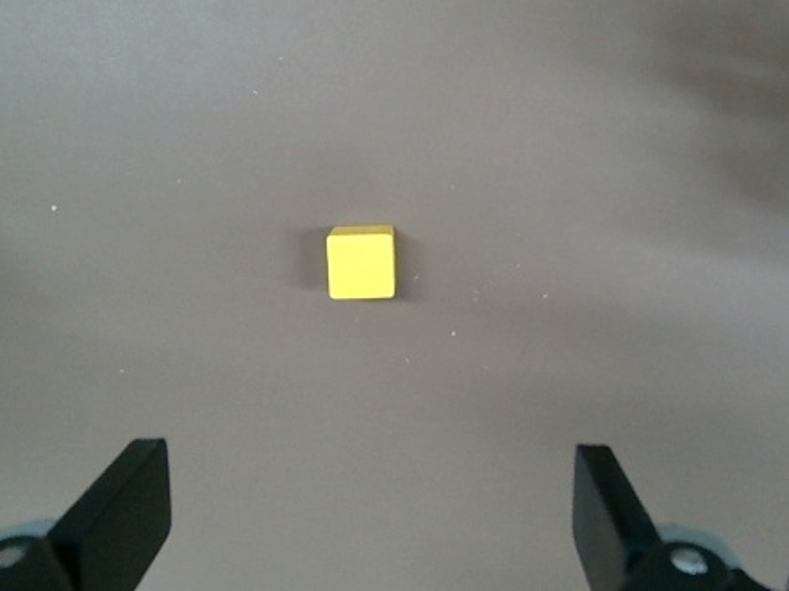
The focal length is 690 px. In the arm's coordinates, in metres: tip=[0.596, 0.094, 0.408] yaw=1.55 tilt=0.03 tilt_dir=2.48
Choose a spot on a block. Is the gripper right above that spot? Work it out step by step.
Block: at (361, 250)
Where the gripper would land: (398, 235)
Error right in the image ~ -0.027 m
Error up in the image ~ -0.005 m
Image right, in the arm's axes = (cos(yaw), sin(yaw)) = (cos(1.55), sin(1.55)) = (0.021, 1.000)
Image up, in the arm's axes = (-sin(yaw), cos(yaw)) = (-1.000, 0.021)
Move = error right * image right + error up * image up = -0.027 * (0.021, 1.000) + (-0.005) * (-1.000, 0.021) = (0.004, -0.027) m
New position = tip + move = (0.596, 0.094) + (0.004, -0.027) = (0.600, 0.067) m
Distance to move = sqrt(0.004**2 + (-0.027)**2) = 0.027 m
Lined up (within 0.02 m)? 0.027 >= 0.02, so no
